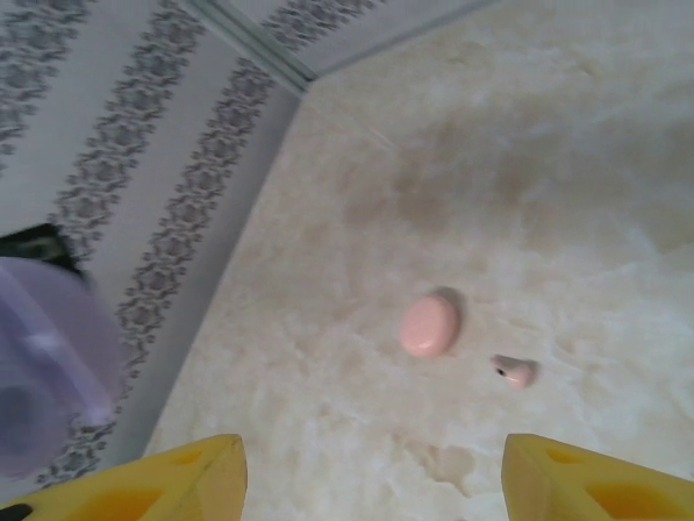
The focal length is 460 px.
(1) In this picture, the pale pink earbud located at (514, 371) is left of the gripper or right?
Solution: Right
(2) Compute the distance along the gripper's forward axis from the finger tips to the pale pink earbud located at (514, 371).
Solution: 6.4 in
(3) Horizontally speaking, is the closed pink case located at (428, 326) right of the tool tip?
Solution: Yes
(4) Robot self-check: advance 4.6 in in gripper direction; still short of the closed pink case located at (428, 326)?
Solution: Yes
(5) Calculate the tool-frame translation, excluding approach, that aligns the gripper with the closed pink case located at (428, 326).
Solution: Right 1.6 in / down 4.0 in
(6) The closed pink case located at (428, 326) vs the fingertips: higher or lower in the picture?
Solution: Higher
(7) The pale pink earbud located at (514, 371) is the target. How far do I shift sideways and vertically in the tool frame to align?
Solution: Right 3.5 in / down 3.9 in
